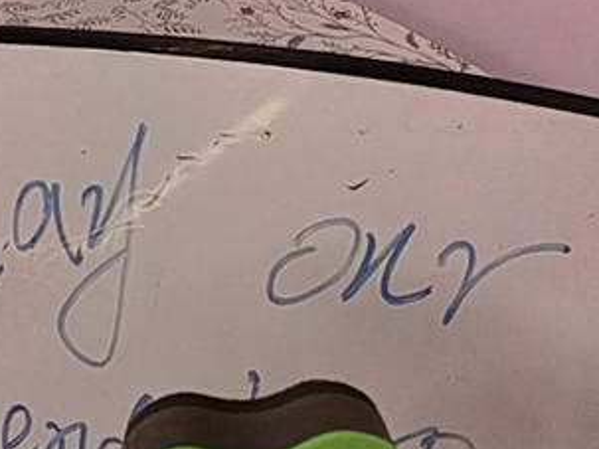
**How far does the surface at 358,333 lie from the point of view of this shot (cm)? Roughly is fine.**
It's roughly 22 cm from the lens.

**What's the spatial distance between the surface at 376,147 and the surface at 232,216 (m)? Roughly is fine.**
Around 0.05 m.

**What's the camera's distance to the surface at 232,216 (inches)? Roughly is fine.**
About 8 in.

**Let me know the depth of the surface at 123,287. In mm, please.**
Approximately 222 mm.

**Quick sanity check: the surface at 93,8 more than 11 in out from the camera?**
yes

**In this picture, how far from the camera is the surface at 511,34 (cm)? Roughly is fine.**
The depth is 57 cm.

